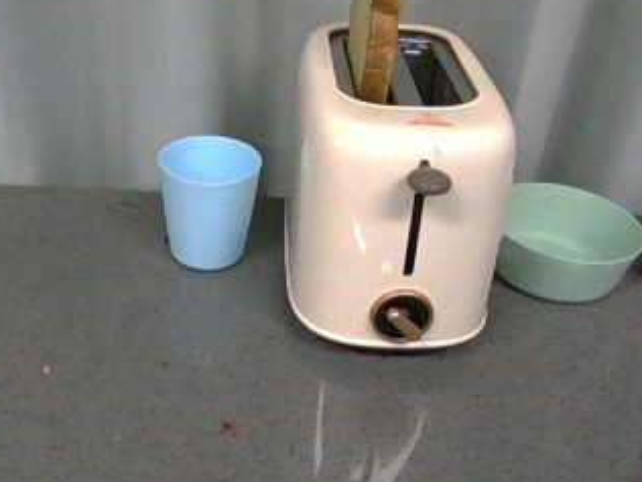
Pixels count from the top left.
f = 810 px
Operator: the depth at point 110,13?
Robot: 652 mm
Operator: Estimate how far from the lens point 7,64 is.
Robot: 651 mm
Operator: Need the farther of point 510,141 and point 460,47 from the camera.
Robot: Point 460,47
Operator: distance camera point 110,389
Robot: 500 mm
